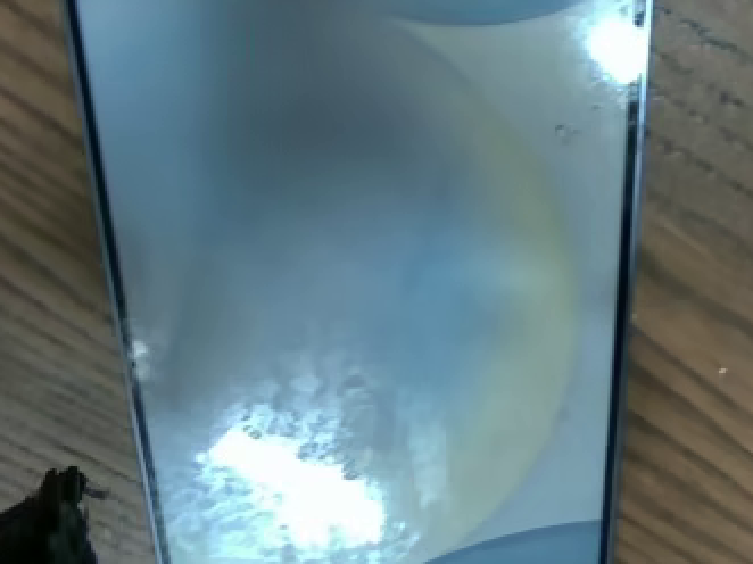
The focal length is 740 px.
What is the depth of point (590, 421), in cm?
11.5
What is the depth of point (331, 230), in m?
0.104
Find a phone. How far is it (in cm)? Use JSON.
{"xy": [358, 26], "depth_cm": 9.6}
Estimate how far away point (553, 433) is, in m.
0.115
